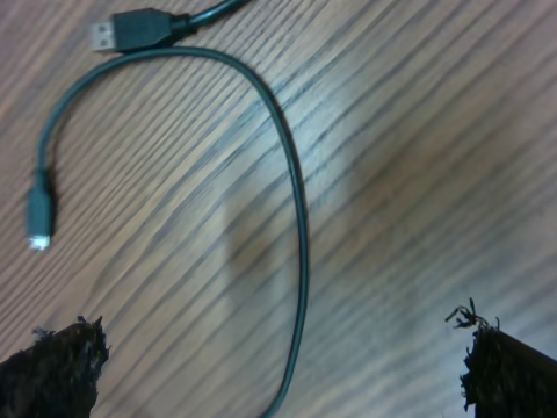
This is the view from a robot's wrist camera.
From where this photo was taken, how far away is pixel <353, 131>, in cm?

15.9 cm.

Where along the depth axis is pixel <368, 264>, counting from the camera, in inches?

I'd say 6.5 in.

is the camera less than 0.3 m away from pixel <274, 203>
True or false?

True

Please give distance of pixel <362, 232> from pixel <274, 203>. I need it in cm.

Looks like 4.1 cm.

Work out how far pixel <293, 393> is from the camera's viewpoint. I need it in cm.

The camera is 18.3 cm from pixel <293, 393>.

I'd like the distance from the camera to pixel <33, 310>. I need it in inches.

Its depth is about 8.1 in.

